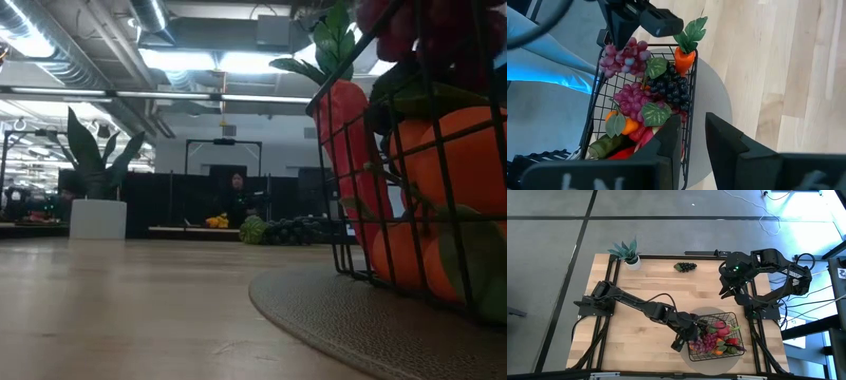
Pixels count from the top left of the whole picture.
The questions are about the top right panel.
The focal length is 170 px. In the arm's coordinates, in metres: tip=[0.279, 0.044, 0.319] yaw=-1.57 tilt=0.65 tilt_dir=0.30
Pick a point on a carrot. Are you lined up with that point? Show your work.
Carrot: at (685, 57)
Going straight down, the gripper lands at: (710, 136)
Offset right in the picture ≈ -0.034 m
Offset up in the picture ≈ 0.146 m
Picture right, in the arm's axes = (cos(yaw), sin(yaw)) = (cos(-1.57), sin(-1.57)) = (0.001, -1.000)
Picture up, in the arm's axes = (-sin(yaw), cos(yaw)) = (1.000, 0.001)
Move = offset right × picture right + offset up × picture up = -0.034 × (0.001, -1.000) + 0.146 × (1.000, 0.001) = (0.146, 0.034) m
Goal = tip + move = (0.279, 0.044) + (0.146, 0.034) = (0.425, 0.078) m
Distance to move = √(0.146² + 0.034²) = 0.150 m
Lined up (within 0.02 m)? 0.150 ≥ 0.02, so no
